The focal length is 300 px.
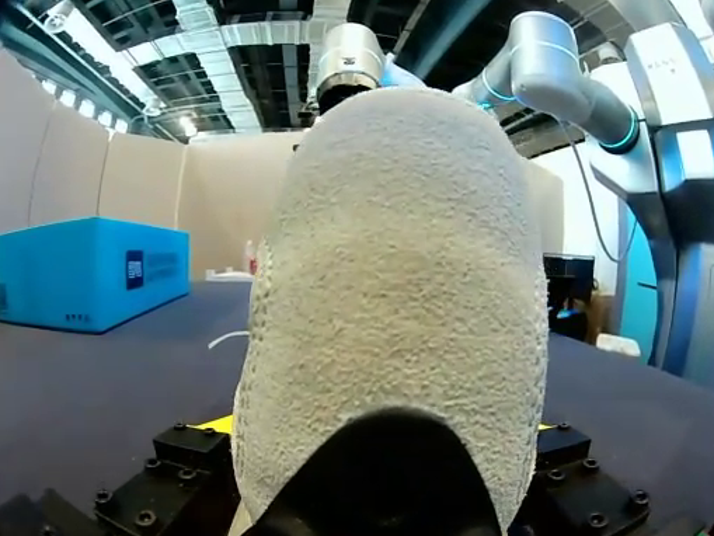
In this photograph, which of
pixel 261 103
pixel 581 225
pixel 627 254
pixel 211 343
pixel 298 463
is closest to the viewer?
pixel 298 463

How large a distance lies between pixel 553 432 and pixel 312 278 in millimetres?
80

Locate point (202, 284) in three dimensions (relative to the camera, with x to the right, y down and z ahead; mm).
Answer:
(-454, 38, 789)

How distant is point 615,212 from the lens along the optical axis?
1917 millimetres

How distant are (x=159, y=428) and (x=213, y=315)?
318 mm

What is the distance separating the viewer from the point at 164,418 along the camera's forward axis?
13.3cm

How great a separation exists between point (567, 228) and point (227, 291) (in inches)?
128.92

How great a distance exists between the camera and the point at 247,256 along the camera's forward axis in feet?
6.733

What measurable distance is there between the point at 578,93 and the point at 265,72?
5.143 m

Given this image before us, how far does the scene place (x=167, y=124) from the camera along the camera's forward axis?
171.70 inches

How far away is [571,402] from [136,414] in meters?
0.303

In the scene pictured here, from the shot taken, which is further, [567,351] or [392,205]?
[567,351]

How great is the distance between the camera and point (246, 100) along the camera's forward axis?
13.716 feet

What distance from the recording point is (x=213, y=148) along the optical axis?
2.242m

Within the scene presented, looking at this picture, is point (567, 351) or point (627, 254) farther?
point (627, 254)

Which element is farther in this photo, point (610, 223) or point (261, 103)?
point (261, 103)

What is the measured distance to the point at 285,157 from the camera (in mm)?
2241

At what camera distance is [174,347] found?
0.258m

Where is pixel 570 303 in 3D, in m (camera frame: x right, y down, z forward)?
(1.841, 0.265, 2.077)

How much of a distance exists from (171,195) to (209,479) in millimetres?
2768

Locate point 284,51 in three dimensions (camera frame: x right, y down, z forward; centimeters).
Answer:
(-111.1, -323.5, 344.0)

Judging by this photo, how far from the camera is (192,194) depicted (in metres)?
2.270

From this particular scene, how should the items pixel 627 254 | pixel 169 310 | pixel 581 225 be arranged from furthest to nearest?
1. pixel 581 225
2. pixel 627 254
3. pixel 169 310
